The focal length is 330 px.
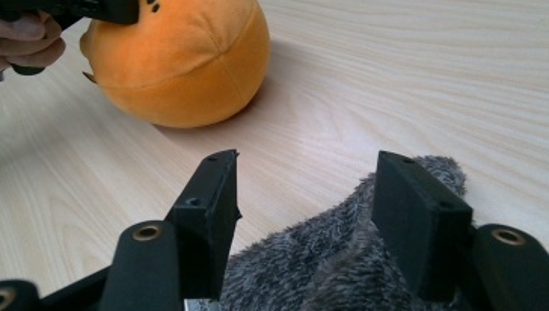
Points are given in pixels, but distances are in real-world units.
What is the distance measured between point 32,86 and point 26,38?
0.877 ft

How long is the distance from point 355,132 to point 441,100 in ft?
0.19

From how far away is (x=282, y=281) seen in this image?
147 mm

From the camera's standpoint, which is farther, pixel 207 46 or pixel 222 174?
pixel 207 46

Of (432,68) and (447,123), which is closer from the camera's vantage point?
(447,123)

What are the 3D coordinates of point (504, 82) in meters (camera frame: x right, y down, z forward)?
(0.143, -0.046, 0.202)

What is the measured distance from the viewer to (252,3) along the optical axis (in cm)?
21.4

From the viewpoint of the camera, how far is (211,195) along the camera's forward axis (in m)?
0.08

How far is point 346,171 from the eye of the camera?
0.20 m

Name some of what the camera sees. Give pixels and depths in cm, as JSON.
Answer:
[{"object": "table", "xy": [445, 68], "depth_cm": 22.3}, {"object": "grey towel", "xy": [347, 272], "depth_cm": 12.0}, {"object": "orange plush toy", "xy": [181, 53], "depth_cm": 19.4}]

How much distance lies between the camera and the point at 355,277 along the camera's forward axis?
4.69 inches

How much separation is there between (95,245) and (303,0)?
29.9 centimetres

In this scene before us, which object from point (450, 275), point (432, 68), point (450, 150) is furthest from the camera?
point (432, 68)

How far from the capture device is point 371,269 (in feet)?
0.38

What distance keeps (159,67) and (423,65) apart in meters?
0.18

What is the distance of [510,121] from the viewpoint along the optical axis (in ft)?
0.60

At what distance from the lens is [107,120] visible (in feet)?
1.03

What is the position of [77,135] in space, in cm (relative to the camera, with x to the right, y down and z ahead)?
(-19.0, -2.0, 31.4)
